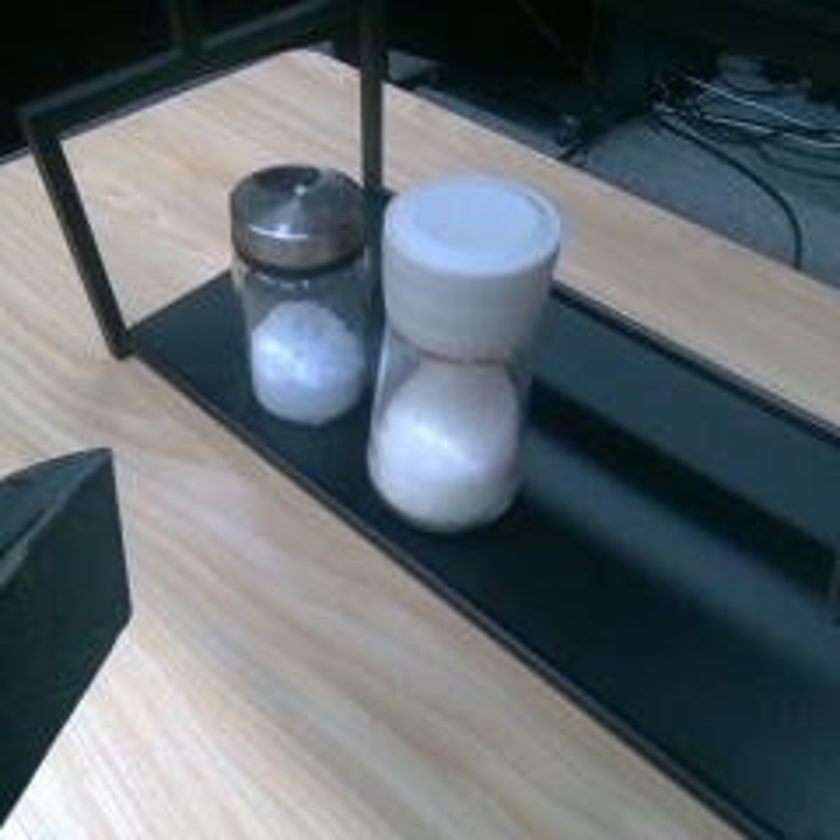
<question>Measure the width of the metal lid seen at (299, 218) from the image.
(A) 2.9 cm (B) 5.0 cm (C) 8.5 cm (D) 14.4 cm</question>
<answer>B</answer>
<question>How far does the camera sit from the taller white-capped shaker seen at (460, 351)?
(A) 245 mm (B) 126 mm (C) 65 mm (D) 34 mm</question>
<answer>A</answer>
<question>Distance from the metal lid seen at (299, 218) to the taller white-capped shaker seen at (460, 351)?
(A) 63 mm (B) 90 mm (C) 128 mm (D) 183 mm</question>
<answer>B</answer>
